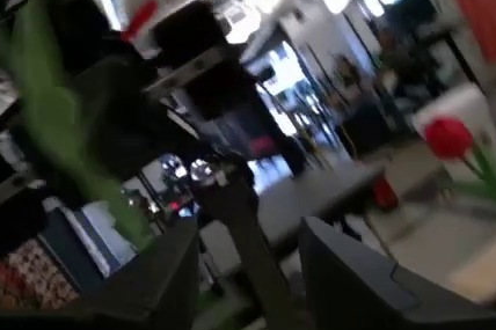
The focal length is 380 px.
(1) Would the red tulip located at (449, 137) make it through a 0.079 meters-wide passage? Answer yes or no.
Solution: Yes.
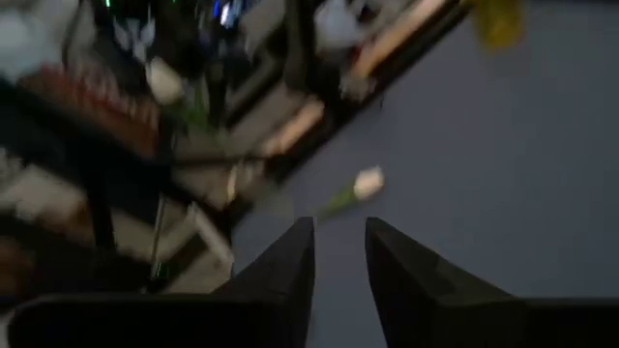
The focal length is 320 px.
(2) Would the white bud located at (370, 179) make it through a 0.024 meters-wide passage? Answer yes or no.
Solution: No.
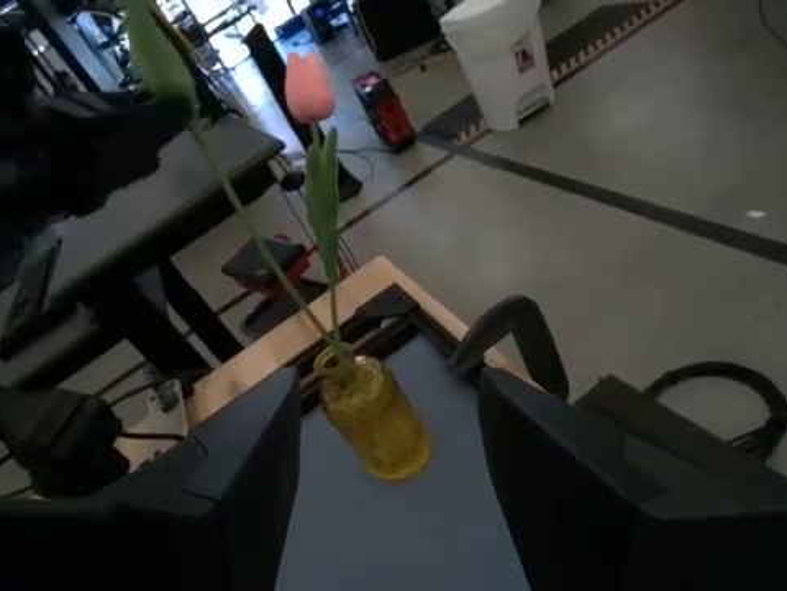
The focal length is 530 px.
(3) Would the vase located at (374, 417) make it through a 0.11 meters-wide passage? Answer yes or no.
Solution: Yes.
